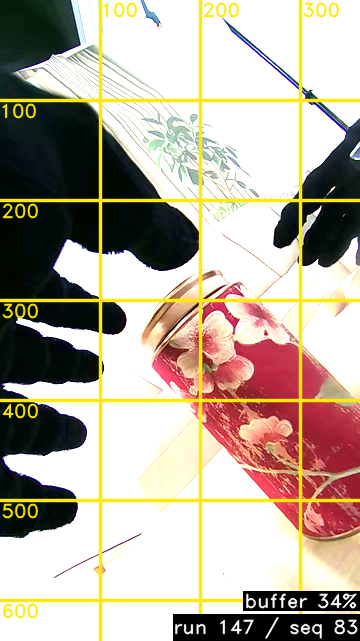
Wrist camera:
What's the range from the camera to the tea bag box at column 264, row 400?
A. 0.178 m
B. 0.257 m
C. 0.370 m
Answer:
A. 0.178 m
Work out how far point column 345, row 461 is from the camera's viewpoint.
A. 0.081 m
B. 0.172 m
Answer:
B. 0.172 m
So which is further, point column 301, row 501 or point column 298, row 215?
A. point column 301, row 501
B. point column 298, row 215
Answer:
B. point column 298, row 215
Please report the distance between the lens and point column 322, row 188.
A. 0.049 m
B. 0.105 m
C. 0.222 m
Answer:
C. 0.222 m
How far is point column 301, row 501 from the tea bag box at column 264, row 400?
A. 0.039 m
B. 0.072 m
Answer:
B. 0.072 m
